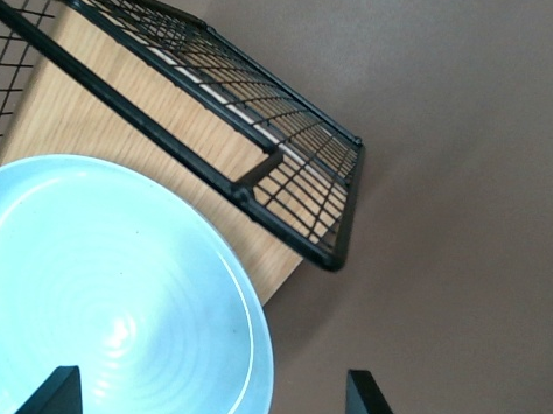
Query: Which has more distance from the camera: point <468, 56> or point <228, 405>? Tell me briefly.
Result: Measured from the camera, the farther of point <228, 405> and point <468, 56> is point <468, 56>.
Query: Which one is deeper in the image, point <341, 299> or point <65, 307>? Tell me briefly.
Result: Of point <65, 307> and point <341, 299>, the camera is farther from point <341, 299>.
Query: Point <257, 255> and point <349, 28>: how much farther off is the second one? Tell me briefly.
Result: From the viewpoint, point <349, 28> is farther than point <257, 255> by approximately 12 cm.
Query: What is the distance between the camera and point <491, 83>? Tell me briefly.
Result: From the lens, point <491, 83> is about 32 cm away.
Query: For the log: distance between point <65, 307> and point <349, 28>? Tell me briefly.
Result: distance from point <65, 307> to point <349, 28> is roughly 26 cm
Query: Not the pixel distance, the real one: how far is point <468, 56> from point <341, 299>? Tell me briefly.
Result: The straight-line distance between point <468, 56> and point <341, 299> is 20 cm.
